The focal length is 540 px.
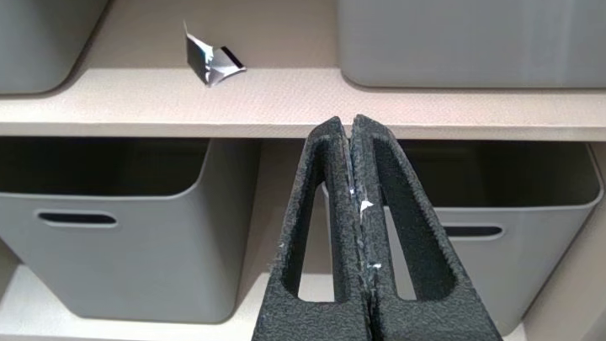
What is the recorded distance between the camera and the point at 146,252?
591 millimetres

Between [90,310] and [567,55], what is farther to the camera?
[90,310]

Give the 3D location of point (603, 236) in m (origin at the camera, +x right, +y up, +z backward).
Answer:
(0.277, -0.060, -0.505)

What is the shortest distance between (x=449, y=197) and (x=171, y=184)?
0.391 m

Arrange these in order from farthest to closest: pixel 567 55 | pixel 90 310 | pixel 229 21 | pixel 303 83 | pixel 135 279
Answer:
pixel 90 310, pixel 135 279, pixel 229 21, pixel 303 83, pixel 567 55

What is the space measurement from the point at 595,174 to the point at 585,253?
0.294ft

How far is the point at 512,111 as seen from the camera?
1.346 feet

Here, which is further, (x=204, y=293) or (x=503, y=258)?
(x=204, y=293)

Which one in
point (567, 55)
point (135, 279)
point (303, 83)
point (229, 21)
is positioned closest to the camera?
point (567, 55)

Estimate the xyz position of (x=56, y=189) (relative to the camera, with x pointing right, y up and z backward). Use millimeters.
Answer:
(-300, -23, -664)

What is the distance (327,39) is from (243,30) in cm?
7.7

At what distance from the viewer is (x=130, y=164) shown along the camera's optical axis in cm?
81.0

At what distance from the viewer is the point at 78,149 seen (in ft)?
2.423

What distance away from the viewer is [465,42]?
38.0 centimetres

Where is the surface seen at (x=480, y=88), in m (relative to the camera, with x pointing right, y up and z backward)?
(0.136, 0.064, -0.422)

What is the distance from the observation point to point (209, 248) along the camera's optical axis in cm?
59.8

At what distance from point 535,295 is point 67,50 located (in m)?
0.554

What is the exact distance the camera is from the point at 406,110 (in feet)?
1.362

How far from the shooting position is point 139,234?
562 millimetres

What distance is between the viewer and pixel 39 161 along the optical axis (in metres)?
0.650

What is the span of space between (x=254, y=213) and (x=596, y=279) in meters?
0.478

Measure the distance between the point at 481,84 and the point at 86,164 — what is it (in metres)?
0.547

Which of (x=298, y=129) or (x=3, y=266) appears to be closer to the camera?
(x=298, y=129)
